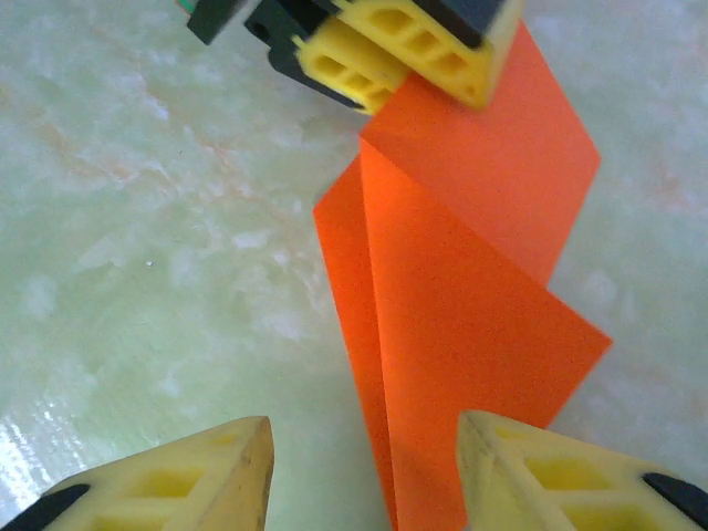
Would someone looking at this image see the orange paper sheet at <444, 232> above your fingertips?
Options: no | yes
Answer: yes
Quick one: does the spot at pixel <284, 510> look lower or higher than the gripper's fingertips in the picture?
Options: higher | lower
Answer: lower
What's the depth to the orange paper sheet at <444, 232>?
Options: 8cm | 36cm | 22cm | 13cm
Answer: 13cm
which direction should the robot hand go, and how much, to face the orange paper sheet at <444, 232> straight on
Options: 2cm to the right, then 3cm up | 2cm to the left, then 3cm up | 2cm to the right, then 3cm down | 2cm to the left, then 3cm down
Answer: 2cm to the right, then 3cm up
